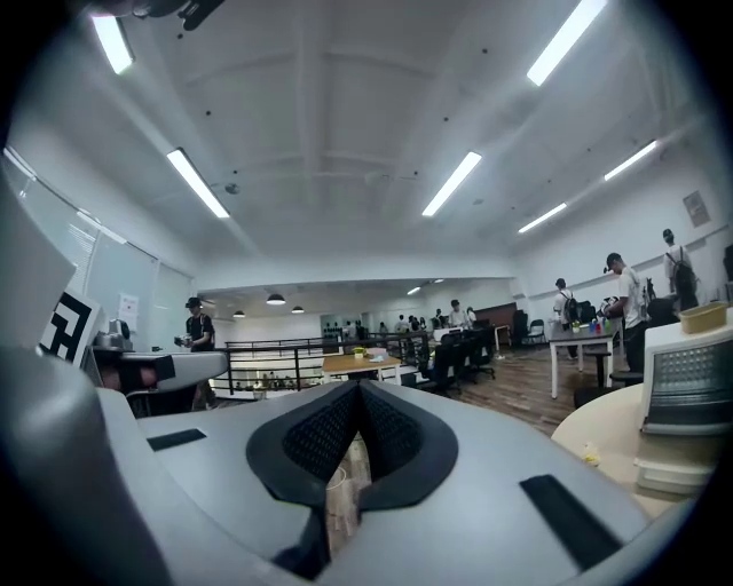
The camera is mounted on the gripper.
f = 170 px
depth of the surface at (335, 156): 2.1 metres
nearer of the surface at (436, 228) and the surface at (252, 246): The surface at (252, 246)
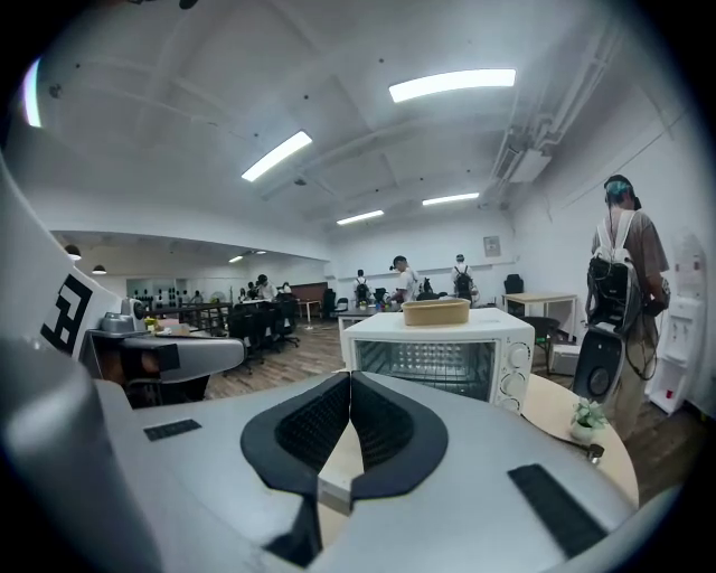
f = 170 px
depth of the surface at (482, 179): 2.7 metres
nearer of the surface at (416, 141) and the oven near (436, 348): The oven near (436, 348)
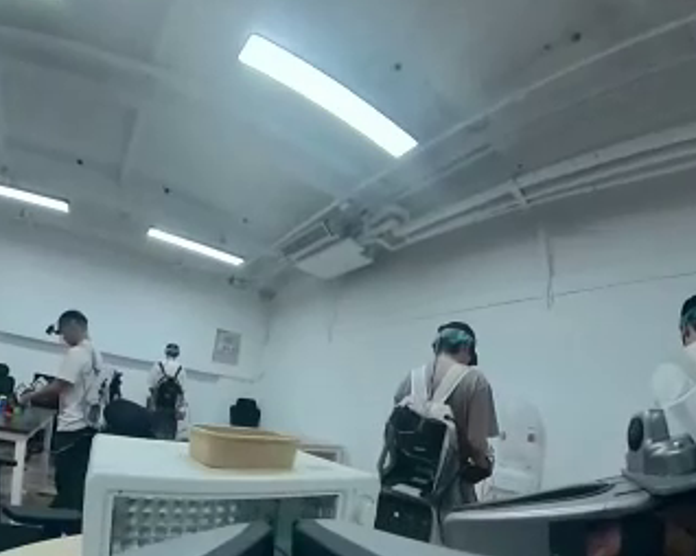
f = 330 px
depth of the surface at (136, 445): 0.4 metres
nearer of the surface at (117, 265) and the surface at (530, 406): The surface at (530, 406)
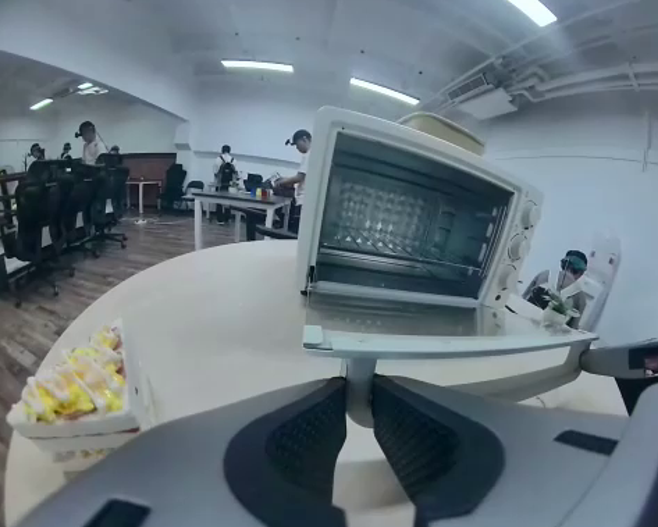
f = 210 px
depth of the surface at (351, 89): 3.6 metres
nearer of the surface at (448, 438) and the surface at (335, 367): The surface at (448, 438)
